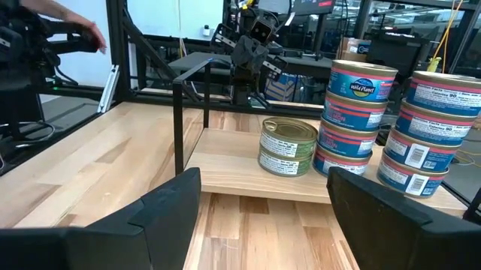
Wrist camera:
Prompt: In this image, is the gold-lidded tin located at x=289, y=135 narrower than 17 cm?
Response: yes

